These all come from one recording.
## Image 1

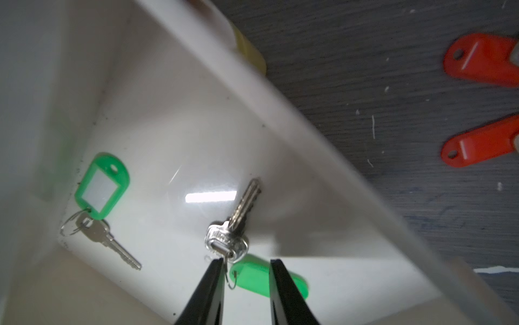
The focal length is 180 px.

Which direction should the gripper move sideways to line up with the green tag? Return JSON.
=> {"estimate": "left"}
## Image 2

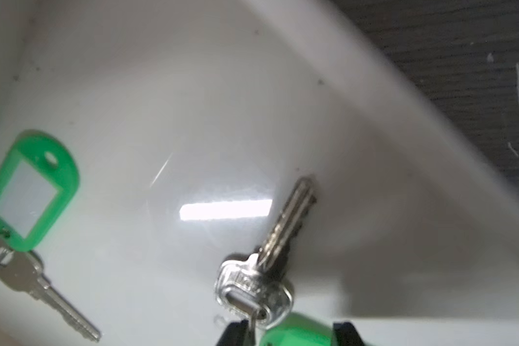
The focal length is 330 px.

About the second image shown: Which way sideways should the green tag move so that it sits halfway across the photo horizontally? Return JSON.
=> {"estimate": "right"}
